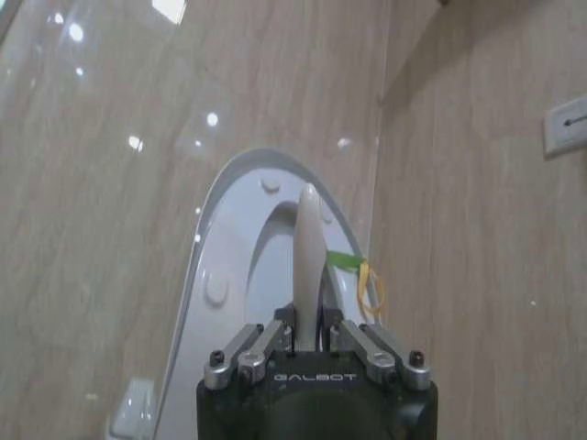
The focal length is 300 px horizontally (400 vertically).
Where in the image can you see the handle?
(307, 265)

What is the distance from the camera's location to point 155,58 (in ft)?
2.69

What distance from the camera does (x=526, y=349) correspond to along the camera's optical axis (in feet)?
2.09

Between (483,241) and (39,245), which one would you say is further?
(483,241)

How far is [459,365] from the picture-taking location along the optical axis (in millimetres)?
749

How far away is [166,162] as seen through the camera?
0.81 metres

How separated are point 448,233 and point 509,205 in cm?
16.4

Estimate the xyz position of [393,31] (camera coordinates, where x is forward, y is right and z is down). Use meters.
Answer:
(1.380, 0.457, -0.671)

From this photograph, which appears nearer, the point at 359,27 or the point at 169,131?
the point at 169,131

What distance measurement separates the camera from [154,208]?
77.3cm

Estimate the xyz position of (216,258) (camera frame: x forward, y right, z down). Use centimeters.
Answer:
(47.9, -12.6, 4.3)

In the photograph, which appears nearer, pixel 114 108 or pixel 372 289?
pixel 372 289

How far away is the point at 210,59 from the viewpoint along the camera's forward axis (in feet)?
2.94

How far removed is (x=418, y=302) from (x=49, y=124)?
1032 millimetres

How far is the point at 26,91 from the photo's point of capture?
678mm

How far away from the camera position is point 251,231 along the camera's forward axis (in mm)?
544

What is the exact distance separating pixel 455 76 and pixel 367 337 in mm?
1074

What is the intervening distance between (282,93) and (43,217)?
2.319 feet
